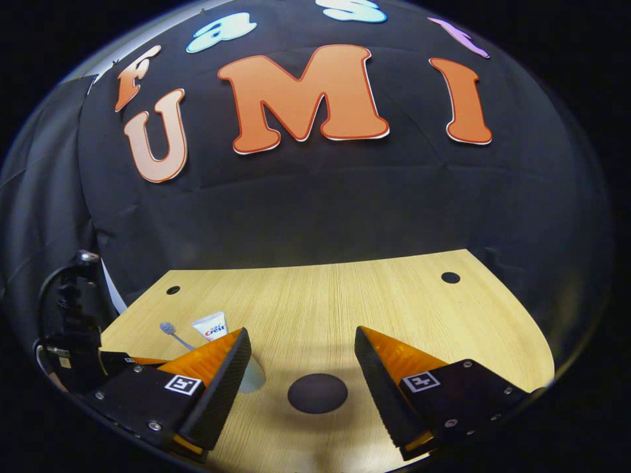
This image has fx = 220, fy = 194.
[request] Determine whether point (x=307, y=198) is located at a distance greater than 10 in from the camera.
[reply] yep
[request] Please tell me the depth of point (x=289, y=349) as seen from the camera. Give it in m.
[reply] 0.328
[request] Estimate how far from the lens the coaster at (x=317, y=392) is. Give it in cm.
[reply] 23.2
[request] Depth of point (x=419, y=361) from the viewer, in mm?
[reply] 86
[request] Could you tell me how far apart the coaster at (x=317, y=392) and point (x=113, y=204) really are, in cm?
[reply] 96.8
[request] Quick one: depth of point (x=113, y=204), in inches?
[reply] 22.3
